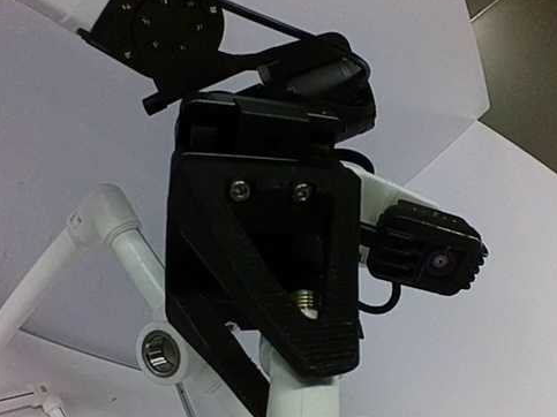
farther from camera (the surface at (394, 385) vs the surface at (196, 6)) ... The surface at (394, 385).
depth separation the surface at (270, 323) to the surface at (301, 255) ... 5.1 cm.
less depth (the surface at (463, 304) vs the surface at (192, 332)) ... The surface at (192, 332).
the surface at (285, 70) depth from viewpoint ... 21.6 cm.
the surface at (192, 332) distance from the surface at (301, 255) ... 5.0 cm.
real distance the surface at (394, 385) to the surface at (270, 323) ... 64.6 cm.
